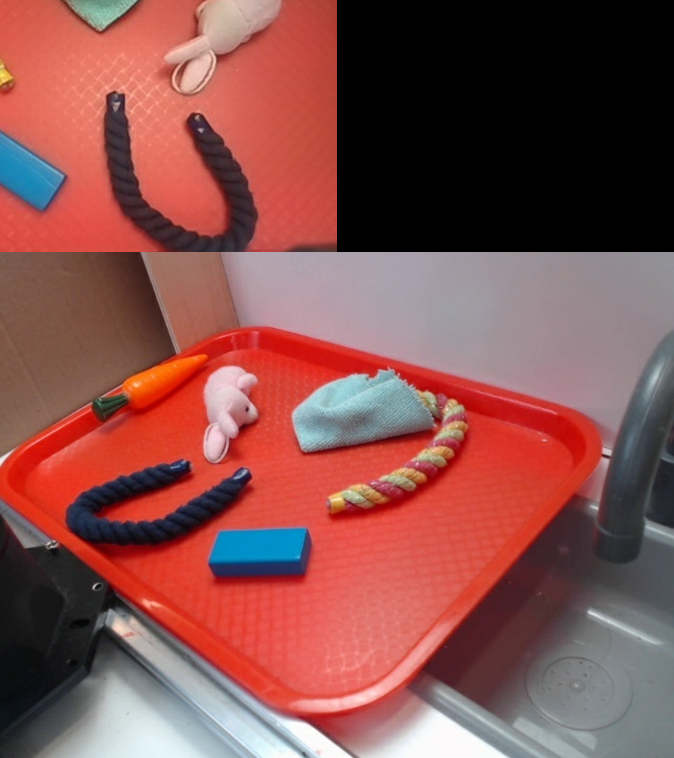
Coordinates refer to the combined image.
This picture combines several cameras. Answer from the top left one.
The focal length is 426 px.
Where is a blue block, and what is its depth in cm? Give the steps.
Position in the image: (18, 166)
Edges: (5, 187), (29, 151)
Size in pixels = √((29 - 5)² + (187 - 151)²) = 43 px
Actual size ≈ 2.8 cm
Depth = focal length × actual size / size in pixels = 426 × 2.8 / 43 = 27.7 cm
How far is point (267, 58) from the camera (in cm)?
29.8
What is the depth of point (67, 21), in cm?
29.7
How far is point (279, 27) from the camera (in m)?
0.300
